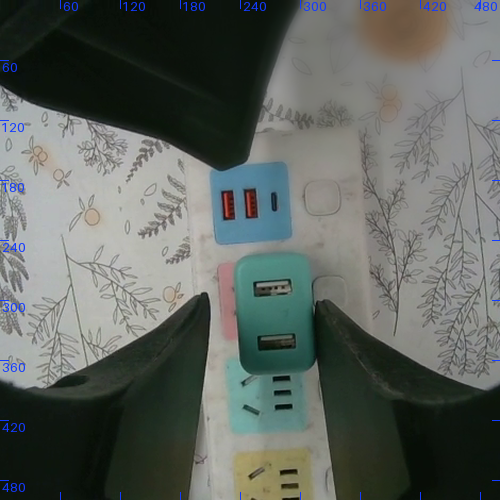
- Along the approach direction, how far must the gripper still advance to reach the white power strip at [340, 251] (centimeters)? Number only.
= 3.7
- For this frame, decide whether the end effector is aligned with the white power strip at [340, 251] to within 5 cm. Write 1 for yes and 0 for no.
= 1
